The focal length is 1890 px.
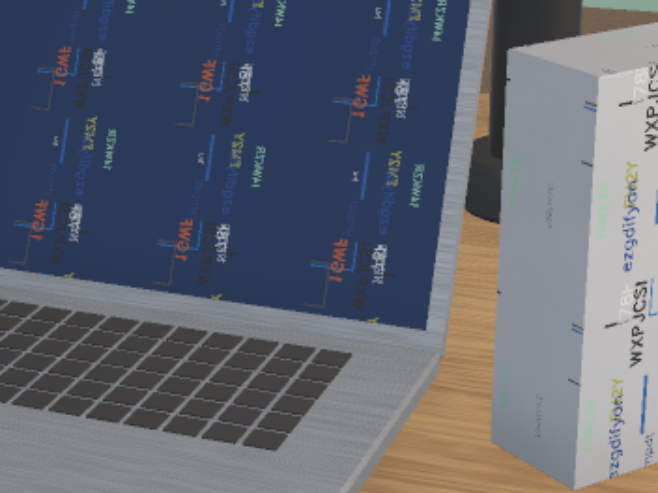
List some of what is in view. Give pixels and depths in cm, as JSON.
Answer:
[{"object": "laptop", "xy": [120, 241], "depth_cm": 99.0}]

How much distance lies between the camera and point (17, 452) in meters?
0.825

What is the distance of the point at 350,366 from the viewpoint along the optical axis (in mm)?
919

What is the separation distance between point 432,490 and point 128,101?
28.8cm

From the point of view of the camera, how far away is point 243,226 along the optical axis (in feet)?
3.186

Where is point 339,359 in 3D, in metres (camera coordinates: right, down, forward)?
(0.005, 0.055, 0.925)

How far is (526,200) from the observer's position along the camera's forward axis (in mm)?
819

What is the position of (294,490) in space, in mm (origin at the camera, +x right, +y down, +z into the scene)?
(-15, 102, 800)

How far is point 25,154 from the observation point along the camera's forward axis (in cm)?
100.9

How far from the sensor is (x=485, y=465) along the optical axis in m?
0.852

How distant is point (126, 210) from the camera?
0.990 m

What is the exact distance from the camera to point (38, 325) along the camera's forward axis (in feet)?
3.135
